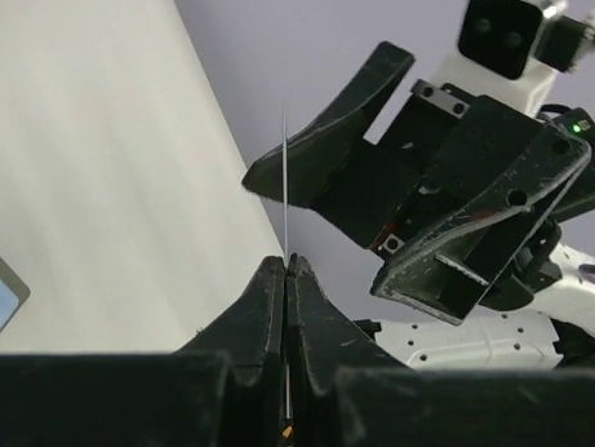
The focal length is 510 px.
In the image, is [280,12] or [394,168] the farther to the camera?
[280,12]

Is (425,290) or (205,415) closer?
(205,415)

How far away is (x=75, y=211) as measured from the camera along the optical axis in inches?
16.99

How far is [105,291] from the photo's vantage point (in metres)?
0.433

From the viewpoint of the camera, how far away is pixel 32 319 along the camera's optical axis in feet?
1.172

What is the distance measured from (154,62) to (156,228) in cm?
25.3

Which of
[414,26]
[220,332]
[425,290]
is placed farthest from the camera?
[414,26]

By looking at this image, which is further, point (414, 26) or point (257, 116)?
point (257, 116)

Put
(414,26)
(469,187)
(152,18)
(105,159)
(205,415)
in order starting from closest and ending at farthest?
(205,415), (469,187), (105,159), (152,18), (414,26)

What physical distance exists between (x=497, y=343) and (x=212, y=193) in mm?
389

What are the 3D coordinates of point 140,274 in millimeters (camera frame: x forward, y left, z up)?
(482, 151, -49)

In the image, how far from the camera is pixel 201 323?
1.796 feet

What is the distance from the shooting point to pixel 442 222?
20.4 cm

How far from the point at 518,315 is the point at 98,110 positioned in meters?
0.500

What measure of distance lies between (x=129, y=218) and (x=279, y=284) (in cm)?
41.2

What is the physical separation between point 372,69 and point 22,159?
0.294 m

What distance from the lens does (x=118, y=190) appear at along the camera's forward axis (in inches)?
19.47

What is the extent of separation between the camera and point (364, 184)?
274 millimetres

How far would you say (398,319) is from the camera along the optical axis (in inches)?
34.20

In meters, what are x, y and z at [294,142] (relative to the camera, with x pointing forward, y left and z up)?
(0.230, 0.001, 0.037)

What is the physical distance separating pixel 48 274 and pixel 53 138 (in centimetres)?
12.7

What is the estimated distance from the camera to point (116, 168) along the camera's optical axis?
0.505 m

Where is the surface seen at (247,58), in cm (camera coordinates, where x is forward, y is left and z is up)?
(82.8, 8.4, 27.5)
